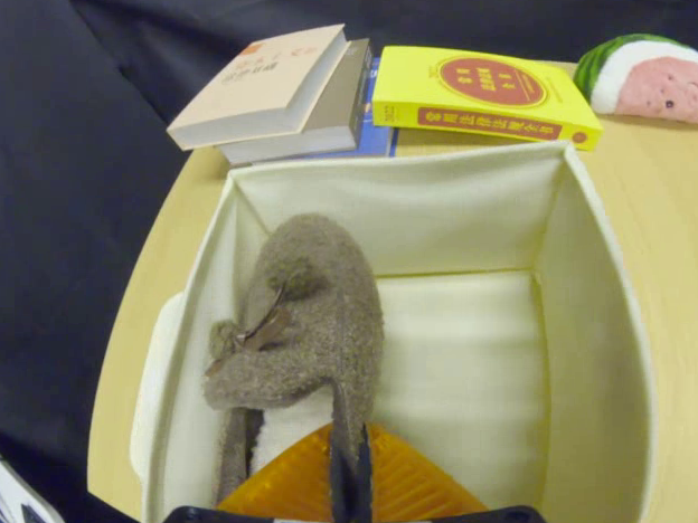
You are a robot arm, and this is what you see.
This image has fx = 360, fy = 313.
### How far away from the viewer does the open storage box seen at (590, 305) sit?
Roughly 145mm from the viewpoint.

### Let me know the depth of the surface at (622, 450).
That's 88mm.

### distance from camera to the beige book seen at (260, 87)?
About 349mm.

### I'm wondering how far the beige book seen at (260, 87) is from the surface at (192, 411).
About 366mm.

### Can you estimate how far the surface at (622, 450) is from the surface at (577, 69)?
Somewhere around 532mm.

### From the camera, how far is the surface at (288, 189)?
That's 197mm.

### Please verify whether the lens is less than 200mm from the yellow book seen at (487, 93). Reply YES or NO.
NO

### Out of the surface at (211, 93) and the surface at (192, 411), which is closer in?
The surface at (192, 411), it seems.

